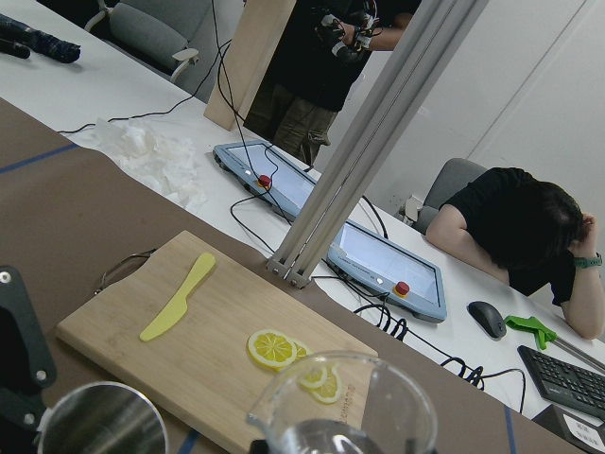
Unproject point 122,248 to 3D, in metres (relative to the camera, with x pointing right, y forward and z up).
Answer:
(-0.237, 0.571, -0.030)

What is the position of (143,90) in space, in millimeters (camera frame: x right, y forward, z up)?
(-453, 1234, 381)

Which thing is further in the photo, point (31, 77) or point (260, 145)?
point (260, 145)

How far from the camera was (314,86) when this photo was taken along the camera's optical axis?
1538 mm

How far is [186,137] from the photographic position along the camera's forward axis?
1.04 metres

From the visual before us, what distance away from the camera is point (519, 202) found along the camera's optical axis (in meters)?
1.25

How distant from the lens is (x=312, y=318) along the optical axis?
608 millimetres

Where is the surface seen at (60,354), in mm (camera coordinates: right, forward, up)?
(-237, 424, -125)

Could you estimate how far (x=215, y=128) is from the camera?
1.25m

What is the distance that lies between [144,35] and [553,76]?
2.06 metres

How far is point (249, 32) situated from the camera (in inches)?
45.55

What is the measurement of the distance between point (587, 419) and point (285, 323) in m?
0.79

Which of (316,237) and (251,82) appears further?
(251,82)

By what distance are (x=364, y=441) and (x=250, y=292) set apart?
16.02 inches

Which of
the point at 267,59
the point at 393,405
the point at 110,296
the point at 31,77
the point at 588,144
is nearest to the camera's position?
the point at 393,405

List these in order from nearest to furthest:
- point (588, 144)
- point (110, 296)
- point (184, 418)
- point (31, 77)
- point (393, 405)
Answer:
1. point (393, 405)
2. point (184, 418)
3. point (110, 296)
4. point (31, 77)
5. point (588, 144)

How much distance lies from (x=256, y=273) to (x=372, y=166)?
0.755 ft

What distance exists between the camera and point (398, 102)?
1.718 feet

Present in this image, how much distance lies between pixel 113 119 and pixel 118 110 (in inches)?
2.40

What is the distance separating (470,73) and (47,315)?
89.52 inches

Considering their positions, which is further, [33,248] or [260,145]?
[260,145]

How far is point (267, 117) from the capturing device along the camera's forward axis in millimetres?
1618

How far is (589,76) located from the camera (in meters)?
2.10
